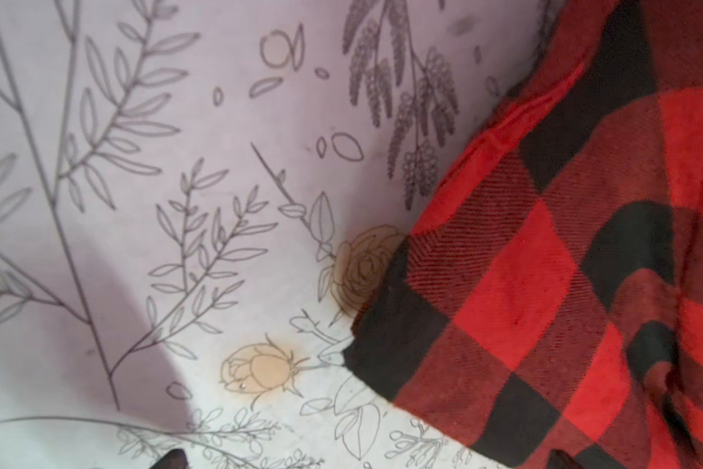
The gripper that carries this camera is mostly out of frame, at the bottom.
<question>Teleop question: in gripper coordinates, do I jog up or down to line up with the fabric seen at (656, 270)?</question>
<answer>up</answer>
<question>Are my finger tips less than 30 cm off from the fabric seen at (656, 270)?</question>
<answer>yes</answer>
